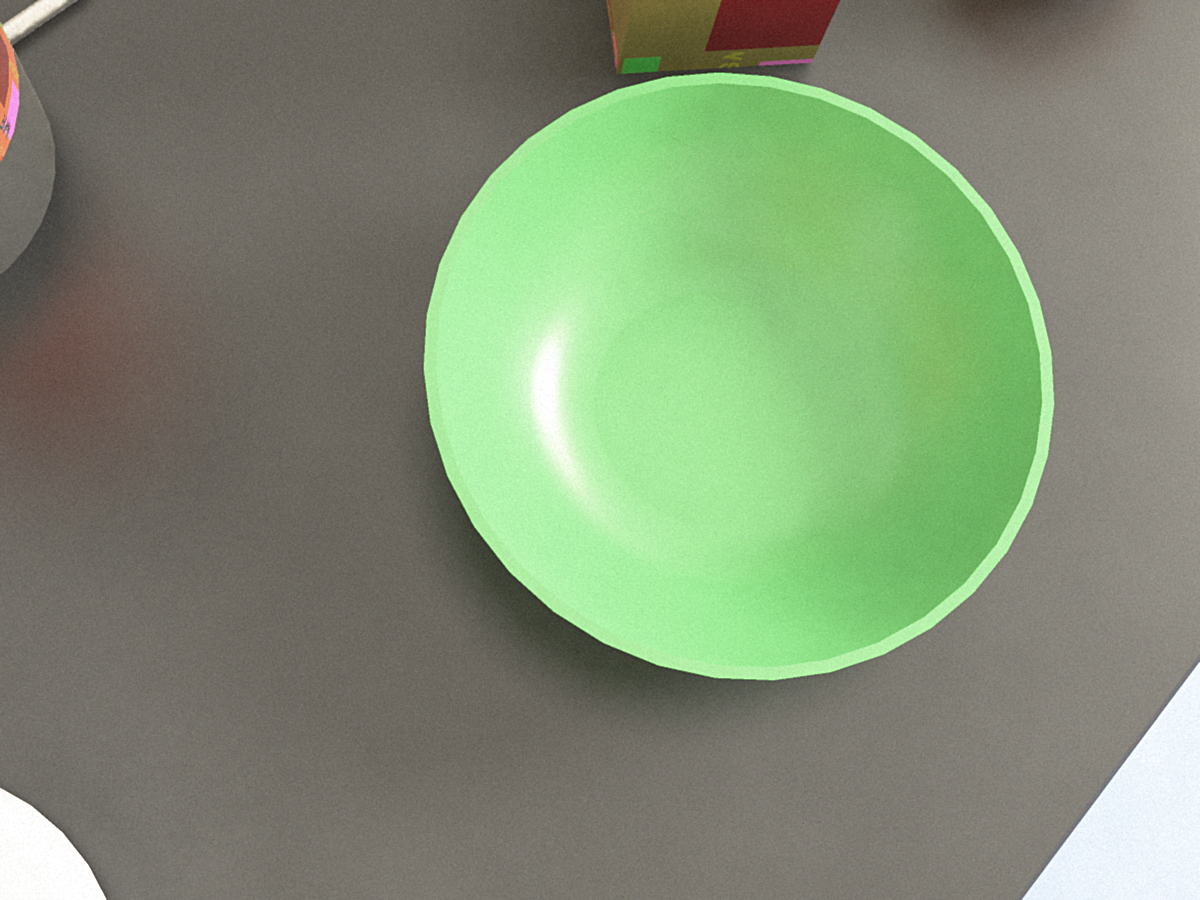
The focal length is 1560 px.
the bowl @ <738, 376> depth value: 431 millimetres.
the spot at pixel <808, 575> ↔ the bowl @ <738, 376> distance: 60 millimetres.
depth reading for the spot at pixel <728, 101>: 414 millimetres.
